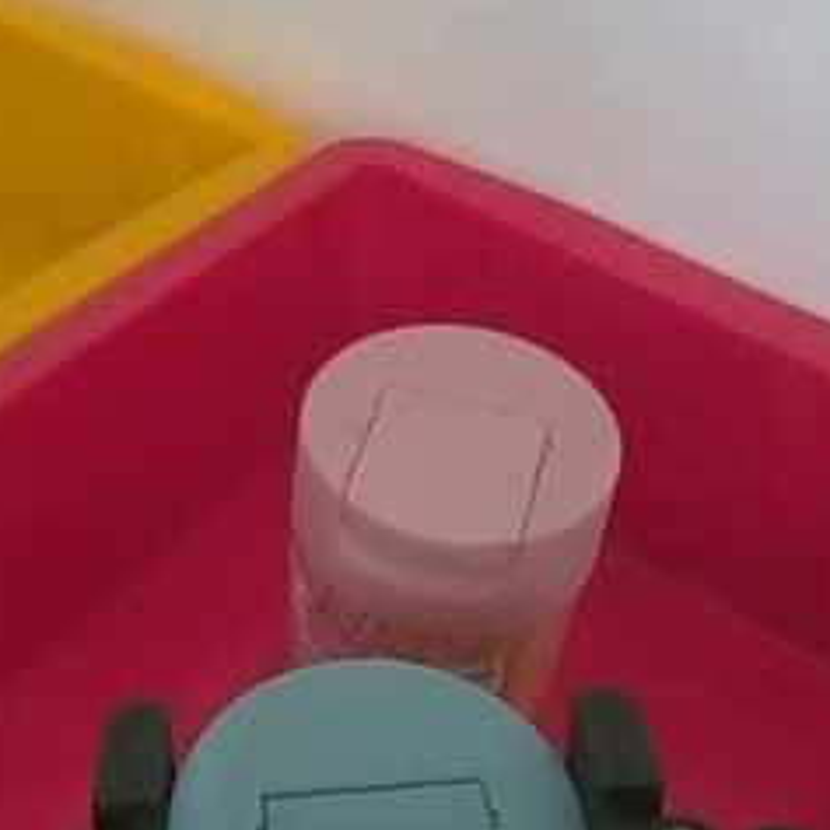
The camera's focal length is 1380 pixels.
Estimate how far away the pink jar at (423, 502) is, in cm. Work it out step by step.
Physical span ≈ 4.5 cm
Endpoints: (298, 476), (600, 540)
Span in pixels = √((600 - 298)² + (540 - 476)²) = 309 px
Depth = focal length × physical span / span in pixels = 1380 × 4.5 / 309 = 20.1 cm
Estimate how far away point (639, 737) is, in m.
0.161
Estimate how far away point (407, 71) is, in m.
0.297
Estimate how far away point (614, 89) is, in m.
0.269
